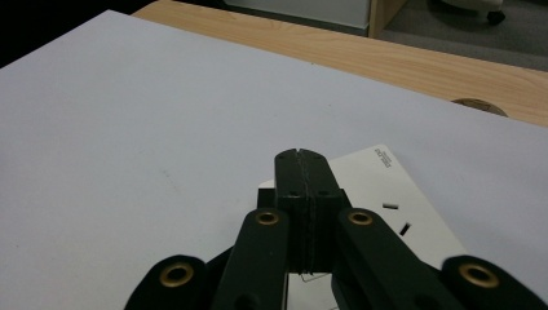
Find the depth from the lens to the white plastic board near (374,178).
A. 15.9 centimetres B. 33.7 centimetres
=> A
